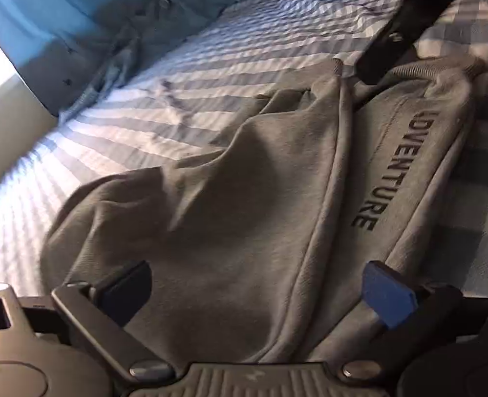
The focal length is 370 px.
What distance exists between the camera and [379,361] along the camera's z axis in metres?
0.063

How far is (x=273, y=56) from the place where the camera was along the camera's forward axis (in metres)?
0.479

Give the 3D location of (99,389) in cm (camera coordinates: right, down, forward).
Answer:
(-2.6, 3.5, 5.5)

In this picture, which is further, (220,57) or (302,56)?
(220,57)

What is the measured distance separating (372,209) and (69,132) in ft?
3.314

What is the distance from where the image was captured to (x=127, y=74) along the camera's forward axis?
3.314 feet

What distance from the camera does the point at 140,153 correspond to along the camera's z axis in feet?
1.511

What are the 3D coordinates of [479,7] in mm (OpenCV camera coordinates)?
(254, -203, 288)

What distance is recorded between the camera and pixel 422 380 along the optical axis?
54 mm

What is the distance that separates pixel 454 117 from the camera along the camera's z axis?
17.5cm

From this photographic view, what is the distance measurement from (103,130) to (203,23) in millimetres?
604

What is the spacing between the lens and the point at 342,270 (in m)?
0.159

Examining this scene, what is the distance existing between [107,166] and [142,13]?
43.67 inches

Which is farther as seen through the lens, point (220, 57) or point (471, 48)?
point (220, 57)

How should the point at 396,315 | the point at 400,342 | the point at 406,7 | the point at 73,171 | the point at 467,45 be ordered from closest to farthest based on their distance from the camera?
1. the point at 400,342
2. the point at 396,315
3. the point at 406,7
4. the point at 467,45
5. the point at 73,171

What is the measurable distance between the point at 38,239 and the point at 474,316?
526 millimetres

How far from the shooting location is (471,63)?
214 millimetres
